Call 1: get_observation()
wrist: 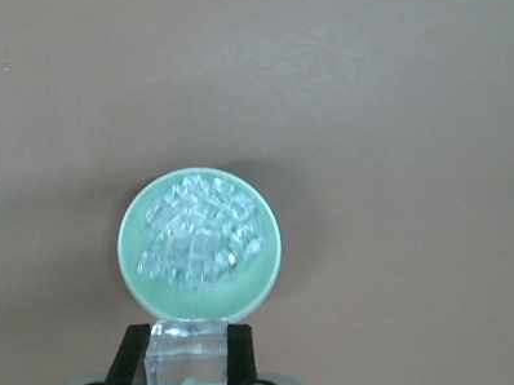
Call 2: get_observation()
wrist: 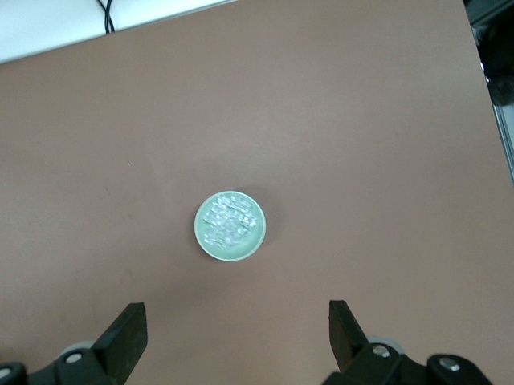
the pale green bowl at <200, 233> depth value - 24 inches
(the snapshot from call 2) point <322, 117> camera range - 26 inches
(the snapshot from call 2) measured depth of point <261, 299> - 26 inches
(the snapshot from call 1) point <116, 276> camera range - 18 inches
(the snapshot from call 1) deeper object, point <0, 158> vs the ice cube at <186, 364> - point <0, 158>
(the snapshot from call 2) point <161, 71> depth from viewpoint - 24 inches
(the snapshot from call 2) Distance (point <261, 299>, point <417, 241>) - 15 inches
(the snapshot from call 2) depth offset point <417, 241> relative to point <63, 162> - 4 inches
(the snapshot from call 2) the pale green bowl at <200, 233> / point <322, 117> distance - 14 inches
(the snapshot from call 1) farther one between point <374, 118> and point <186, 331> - point <374, 118>
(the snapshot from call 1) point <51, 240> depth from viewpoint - 18 inches
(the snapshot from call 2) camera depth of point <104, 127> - 24 inches
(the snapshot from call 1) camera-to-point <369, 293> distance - 19 inches
